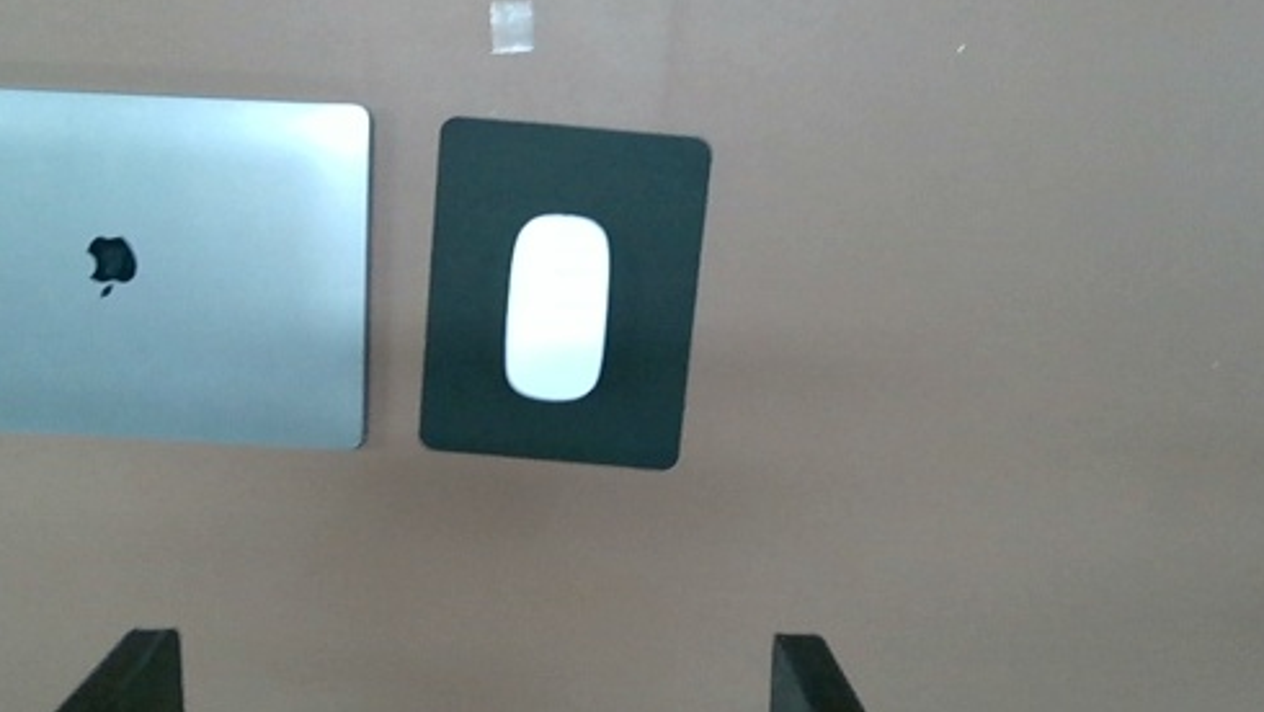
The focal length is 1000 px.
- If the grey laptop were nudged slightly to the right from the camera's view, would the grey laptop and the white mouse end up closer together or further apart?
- closer together
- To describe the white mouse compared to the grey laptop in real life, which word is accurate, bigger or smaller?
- smaller
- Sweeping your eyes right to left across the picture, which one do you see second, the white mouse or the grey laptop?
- the grey laptop
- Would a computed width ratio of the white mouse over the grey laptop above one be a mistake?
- yes
